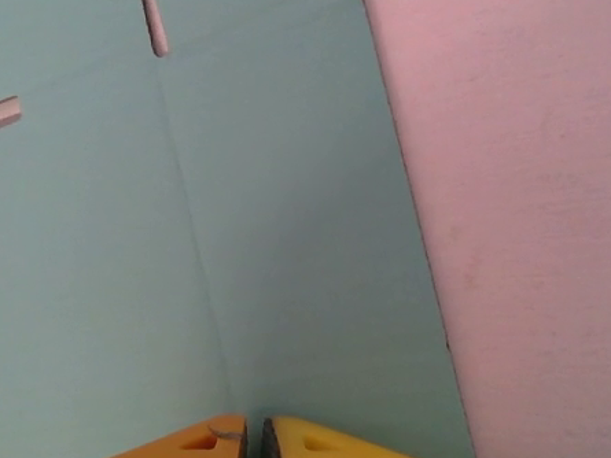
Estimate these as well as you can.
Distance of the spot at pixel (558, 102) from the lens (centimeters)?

roughly 7.6 centimeters

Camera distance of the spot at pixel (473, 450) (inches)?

roughly 3.2 inches

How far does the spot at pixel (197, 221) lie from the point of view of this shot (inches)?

roughly 3.8 inches

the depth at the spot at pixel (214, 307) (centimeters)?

roughly 9.6 centimeters

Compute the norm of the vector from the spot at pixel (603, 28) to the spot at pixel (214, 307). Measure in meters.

roughly 0.072 meters

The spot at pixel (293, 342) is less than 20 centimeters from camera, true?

yes

